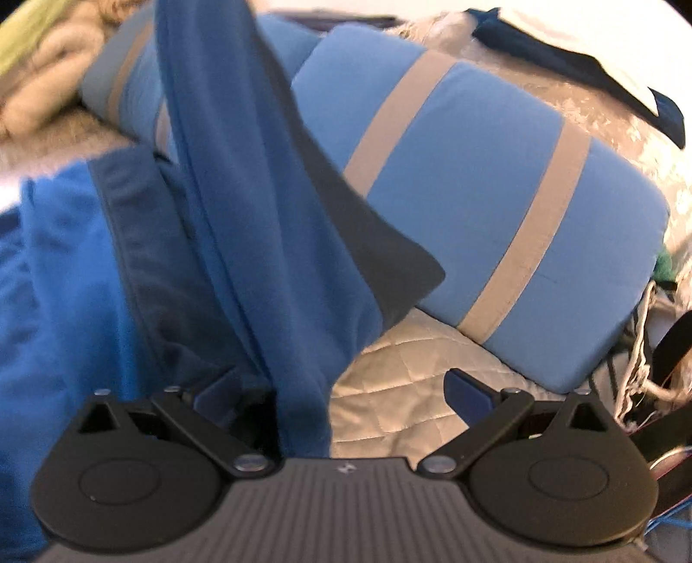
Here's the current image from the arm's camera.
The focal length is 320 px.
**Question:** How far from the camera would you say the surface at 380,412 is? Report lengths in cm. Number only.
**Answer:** 25.8

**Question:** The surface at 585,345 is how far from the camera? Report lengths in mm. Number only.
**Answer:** 324

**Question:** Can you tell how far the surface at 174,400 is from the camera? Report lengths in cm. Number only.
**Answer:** 7.9

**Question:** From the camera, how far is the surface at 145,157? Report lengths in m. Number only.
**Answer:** 0.310

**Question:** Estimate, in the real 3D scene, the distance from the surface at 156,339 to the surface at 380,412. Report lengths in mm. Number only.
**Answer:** 184

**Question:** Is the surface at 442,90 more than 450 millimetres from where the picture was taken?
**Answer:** No

